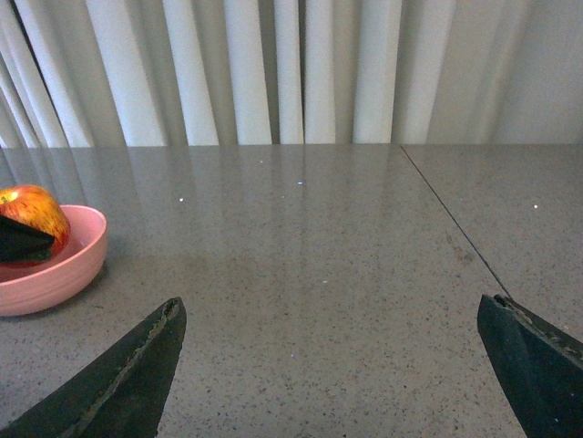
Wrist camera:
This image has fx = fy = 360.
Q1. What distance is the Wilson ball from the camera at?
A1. This photo doesn't show any Wilson ball.

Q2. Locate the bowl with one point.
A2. <46, 275>

